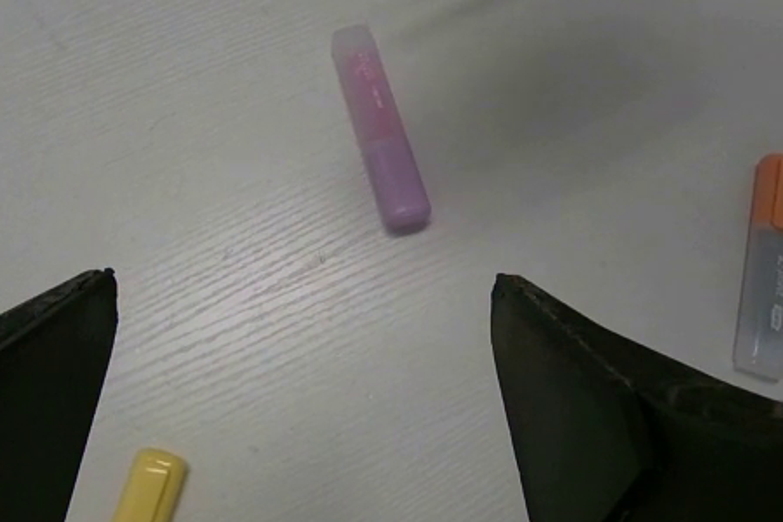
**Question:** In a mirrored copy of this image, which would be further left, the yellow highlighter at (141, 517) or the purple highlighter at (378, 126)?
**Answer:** The purple highlighter

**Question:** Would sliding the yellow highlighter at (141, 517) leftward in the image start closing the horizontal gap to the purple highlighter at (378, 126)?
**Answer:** No

